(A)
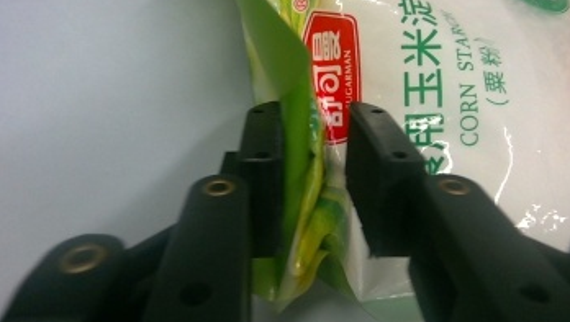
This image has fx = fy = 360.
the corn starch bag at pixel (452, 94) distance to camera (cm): 9.9
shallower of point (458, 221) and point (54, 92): point (458, 221)
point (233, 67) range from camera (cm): 12.9
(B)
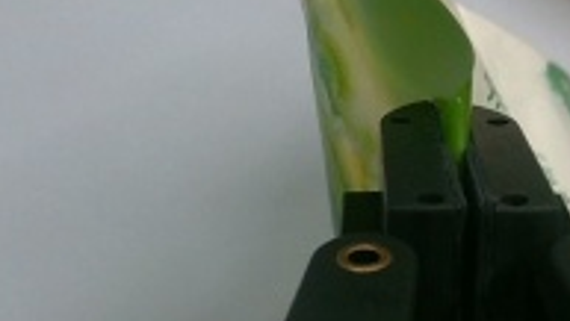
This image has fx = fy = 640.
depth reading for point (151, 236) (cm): 23.0
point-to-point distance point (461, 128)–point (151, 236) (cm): 14.3
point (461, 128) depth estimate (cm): 11.2
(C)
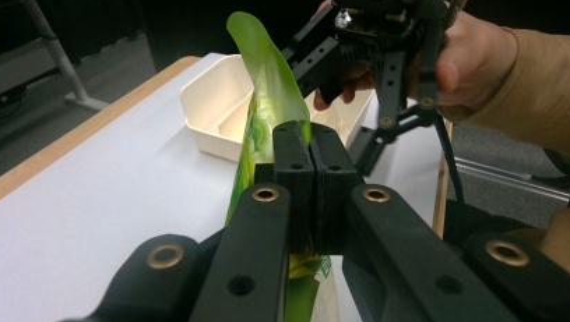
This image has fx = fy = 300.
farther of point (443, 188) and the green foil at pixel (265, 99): point (443, 188)
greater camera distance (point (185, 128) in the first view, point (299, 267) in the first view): point (185, 128) in the first view
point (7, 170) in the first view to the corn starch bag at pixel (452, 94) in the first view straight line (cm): 13.2
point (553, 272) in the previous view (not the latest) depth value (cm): 7.2
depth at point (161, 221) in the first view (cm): 10.9
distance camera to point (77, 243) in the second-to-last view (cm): 22.8
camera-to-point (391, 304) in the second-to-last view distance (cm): 6.9
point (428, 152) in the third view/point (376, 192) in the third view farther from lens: point (428, 152) in the third view
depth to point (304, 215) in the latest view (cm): 8.7
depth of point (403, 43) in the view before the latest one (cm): 12.3
